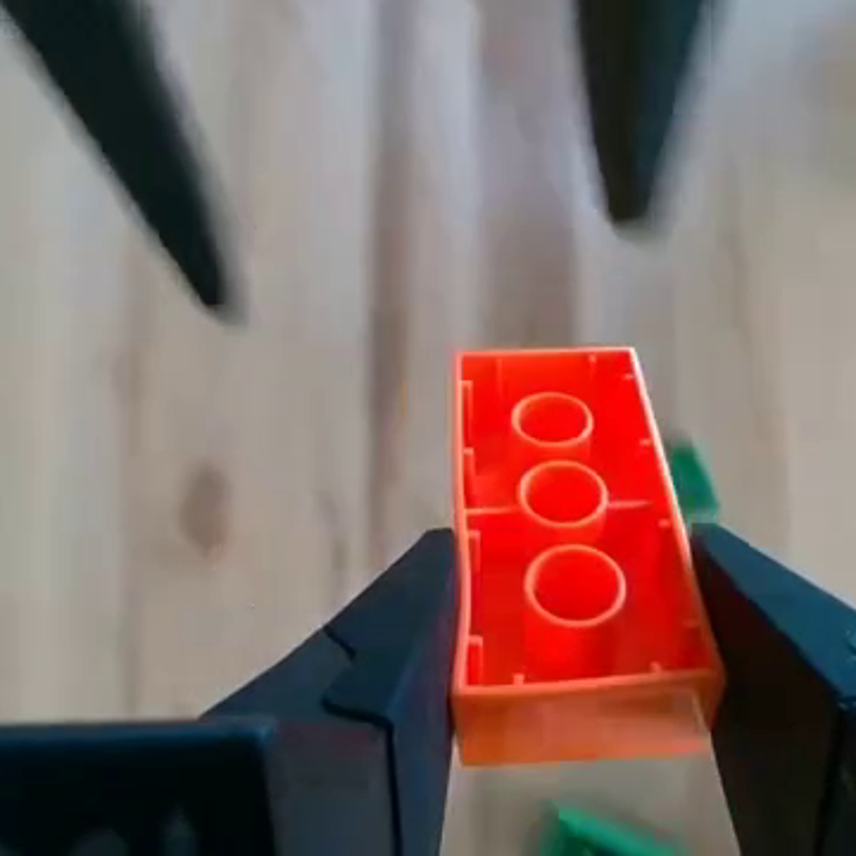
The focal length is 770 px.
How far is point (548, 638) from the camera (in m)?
0.091
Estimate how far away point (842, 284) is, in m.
0.332
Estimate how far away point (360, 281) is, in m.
0.319
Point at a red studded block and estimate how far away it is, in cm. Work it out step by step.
Pixel: (571, 548)
Endpoints: (457, 559), (690, 552)
Apparent size = √((690 - 457)² + (559 - 552)²) = 233 px
Real size ≈ 3.0 cm
Distance from the camera = focal length × real size / apparent size = 770 × 3.0 / 233 = 9.9 cm
